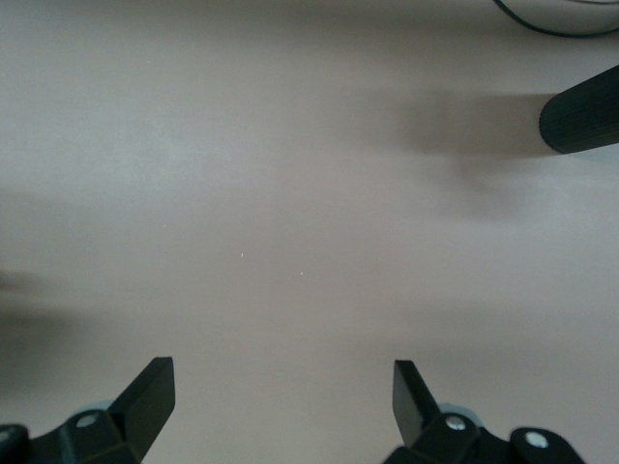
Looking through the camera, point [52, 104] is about 23 inches away.
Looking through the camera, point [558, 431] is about 24 inches away.
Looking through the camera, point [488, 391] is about 24 inches away.
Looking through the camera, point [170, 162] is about 23 inches away.
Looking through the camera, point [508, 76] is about 23 inches away.
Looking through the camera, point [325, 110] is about 23 inches away.
